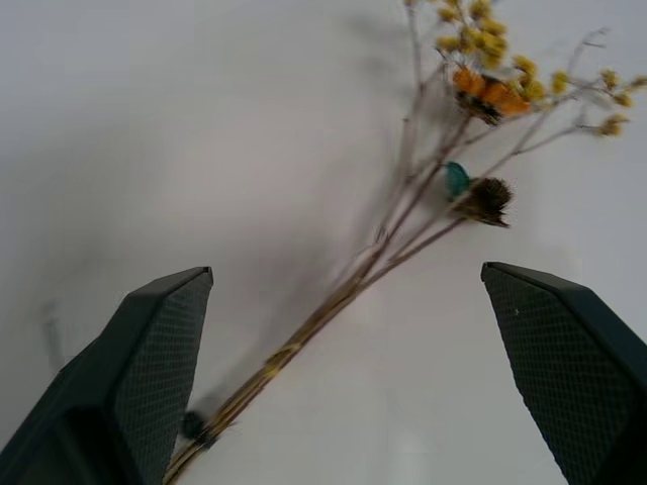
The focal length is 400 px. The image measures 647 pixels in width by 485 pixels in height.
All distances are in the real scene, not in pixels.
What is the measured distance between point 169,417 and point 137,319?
0.070 ft

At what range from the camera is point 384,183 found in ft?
0.674

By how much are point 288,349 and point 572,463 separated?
0.107 metres

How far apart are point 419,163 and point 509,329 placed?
5.26 inches

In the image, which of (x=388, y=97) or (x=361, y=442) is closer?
(x=361, y=442)

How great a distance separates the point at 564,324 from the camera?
0.071m

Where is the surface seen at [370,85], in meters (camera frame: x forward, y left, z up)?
(0.227, -0.031, 0.089)

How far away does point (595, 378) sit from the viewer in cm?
6.4

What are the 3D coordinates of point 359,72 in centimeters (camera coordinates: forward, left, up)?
(23.0, -2.5, 9.8)

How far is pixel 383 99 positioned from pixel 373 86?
0.034 feet

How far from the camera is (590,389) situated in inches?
2.55

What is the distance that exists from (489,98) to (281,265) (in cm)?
13.0

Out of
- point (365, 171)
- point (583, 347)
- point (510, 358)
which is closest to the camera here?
point (583, 347)

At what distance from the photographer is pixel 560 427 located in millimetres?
73

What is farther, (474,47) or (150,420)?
(474,47)

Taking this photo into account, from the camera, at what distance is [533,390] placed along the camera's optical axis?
0.081 m

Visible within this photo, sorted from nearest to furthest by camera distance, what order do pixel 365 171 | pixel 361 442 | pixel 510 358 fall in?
pixel 510 358 → pixel 361 442 → pixel 365 171

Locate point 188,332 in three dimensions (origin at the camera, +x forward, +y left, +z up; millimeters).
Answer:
(87, 28, -20)

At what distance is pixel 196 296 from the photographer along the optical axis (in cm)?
9.3

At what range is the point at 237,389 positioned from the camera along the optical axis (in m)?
0.156

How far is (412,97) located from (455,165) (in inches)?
2.30

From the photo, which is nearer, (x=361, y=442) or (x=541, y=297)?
(x=541, y=297)

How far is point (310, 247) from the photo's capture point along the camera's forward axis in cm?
18.9
